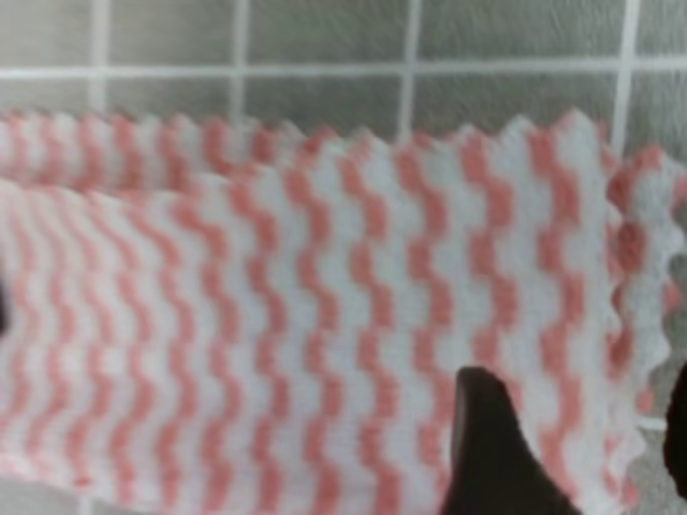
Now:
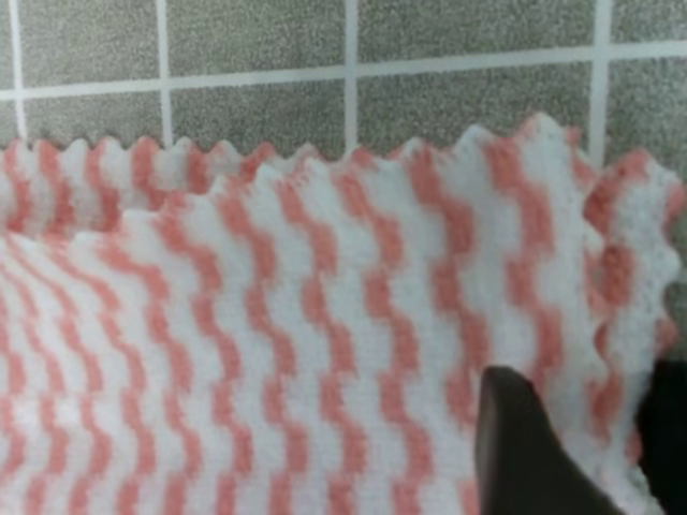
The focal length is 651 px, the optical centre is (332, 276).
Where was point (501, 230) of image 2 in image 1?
[531, 208]
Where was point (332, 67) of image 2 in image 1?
[392, 63]
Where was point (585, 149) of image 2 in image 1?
[609, 142]
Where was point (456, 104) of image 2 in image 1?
[500, 99]
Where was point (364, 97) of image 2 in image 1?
[419, 89]
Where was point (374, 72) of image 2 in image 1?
[429, 69]
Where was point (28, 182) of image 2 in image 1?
[99, 150]
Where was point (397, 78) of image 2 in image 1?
[450, 75]
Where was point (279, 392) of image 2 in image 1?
[319, 344]
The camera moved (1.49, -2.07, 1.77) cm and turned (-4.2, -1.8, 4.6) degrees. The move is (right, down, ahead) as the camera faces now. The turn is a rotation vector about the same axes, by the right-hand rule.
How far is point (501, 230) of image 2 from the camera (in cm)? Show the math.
Match in image 1: (531, 208)
Lens distortion: small
With the camera's turn undone = (531, 208) rotated by (4.2, 1.8, -4.6) degrees = (548, 141)
Parallax in y = 141 - 230 = -89 px
Pixels from centre = 141 - 276 = -135 px
Depth = (focal length × move down - pixels from centre × move ahead) / parallax = (651 × (-2.07) - (-135) × 1.77) / (-89) = (-1347.57 - (-238.95)) / (-89) = -1108.62 / (-89) = 12.5 cm
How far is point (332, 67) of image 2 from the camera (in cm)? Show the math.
Match in image 1: (392, 63)
Lens distortion: small
With the camera's turn undone = (392, 63) rotated by (4.2, 1.8, -4.6) degrees = (395, 3)
Parallax in y = 3 - 67 = -64 px
Pixels from centre = 3 - 276 = -273 px
Depth = (focal length × move down - pixels from centre × move ahead) / parallax = (651 × (-2.07) - (-273) × 1.77) / (-64) = (-1347.57 - (-483.21)) / (-64) = -864.36 / (-64) = 13.5 cm
